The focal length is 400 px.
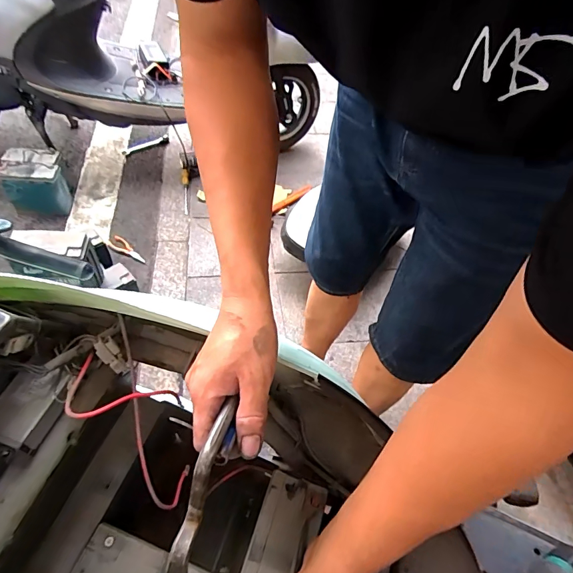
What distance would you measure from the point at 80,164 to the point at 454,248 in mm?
1549

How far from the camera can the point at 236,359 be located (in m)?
0.309

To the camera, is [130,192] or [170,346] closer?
[170,346]

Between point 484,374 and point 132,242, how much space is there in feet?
4.280

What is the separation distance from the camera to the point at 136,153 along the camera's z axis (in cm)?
165.6

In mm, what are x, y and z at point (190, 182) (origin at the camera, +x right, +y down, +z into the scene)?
(-385, -419, 1575)

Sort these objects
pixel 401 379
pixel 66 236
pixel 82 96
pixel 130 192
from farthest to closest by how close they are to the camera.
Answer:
pixel 130 192
pixel 82 96
pixel 66 236
pixel 401 379

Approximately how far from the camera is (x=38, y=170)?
126.4 cm

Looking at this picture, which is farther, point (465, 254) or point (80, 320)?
point (465, 254)

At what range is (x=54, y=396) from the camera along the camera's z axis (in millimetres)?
384

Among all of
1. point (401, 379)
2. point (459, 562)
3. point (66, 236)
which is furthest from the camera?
point (66, 236)

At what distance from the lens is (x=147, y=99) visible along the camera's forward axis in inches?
53.51

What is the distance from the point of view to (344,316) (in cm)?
84.7

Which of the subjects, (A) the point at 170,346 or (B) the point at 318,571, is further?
(A) the point at 170,346

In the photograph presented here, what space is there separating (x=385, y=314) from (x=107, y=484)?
0.479m

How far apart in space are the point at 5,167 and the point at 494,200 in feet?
4.596

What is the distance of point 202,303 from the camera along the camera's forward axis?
4.009 feet

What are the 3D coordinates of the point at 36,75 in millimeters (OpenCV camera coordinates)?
(-793, -670, 1225)

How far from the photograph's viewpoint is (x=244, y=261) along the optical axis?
33.3cm

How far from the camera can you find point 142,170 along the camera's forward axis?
5.230ft

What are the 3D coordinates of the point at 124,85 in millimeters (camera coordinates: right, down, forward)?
(-571, -706, 1368)

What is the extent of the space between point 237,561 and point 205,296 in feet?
2.546

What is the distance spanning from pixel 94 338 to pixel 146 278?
90.9 centimetres
